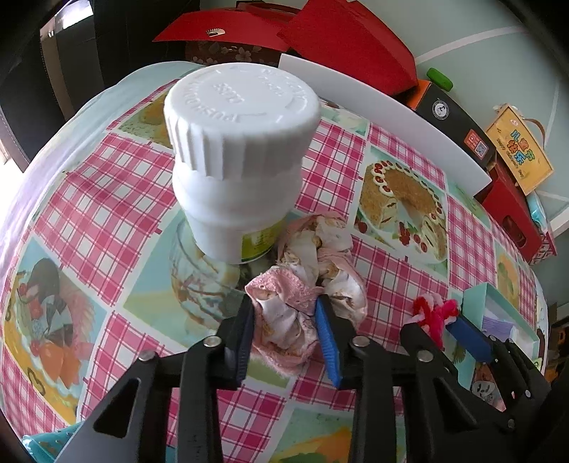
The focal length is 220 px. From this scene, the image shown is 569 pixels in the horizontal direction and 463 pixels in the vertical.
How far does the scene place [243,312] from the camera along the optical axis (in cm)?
9.7

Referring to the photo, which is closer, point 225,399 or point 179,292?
point 225,399

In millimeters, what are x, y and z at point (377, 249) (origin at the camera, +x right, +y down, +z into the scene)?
(74, 4, 160)

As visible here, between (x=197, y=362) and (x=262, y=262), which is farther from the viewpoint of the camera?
(x=262, y=262)

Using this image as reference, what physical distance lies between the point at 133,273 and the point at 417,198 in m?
0.26

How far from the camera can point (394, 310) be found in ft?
0.47

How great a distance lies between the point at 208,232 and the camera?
90mm

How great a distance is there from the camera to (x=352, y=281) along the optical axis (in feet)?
0.38

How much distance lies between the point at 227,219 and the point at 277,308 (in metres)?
0.05

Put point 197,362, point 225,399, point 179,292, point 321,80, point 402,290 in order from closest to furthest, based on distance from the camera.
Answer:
point 197,362, point 225,399, point 179,292, point 402,290, point 321,80

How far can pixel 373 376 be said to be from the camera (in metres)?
0.06

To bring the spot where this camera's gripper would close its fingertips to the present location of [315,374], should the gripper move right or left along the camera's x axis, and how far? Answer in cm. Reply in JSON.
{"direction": "right", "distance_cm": 2.0}

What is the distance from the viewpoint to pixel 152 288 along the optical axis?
117mm

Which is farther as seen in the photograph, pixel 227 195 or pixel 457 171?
pixel 457 171

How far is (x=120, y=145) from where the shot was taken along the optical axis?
0.15 meters

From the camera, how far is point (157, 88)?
0.610ft

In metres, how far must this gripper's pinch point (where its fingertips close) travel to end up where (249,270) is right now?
0.03

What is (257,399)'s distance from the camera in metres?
0.10

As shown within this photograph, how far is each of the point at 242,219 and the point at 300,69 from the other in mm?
302

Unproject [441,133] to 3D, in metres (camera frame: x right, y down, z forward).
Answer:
(0.236, -0.167, 0.231)

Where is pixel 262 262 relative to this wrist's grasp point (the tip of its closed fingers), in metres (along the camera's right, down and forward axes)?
(-0.013, -0.023, 0.010)

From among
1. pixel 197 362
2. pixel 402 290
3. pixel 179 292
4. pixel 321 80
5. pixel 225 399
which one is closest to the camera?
pixel 197 362

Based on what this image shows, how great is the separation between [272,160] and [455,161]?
0.36 m

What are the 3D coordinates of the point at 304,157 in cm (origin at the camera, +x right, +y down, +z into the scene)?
(1.9, -7.7, 18.2)

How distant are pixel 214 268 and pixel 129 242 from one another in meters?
0.07

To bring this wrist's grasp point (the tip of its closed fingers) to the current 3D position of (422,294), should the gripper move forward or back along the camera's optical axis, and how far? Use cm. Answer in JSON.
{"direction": "forward", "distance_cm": 2.3}

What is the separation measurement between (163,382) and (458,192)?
350mm
